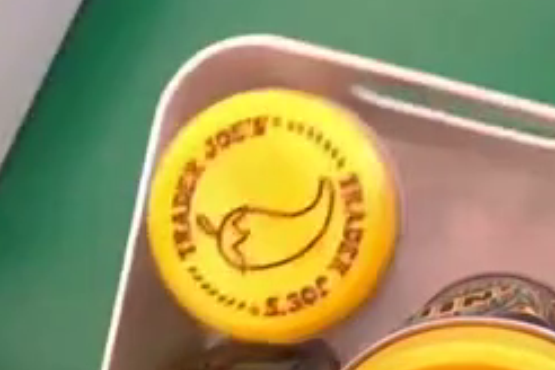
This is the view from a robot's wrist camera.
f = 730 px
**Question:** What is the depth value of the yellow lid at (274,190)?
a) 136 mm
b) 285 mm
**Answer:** a) 136 mm

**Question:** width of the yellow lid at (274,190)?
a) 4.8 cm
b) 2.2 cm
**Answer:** a) 4.8 cm

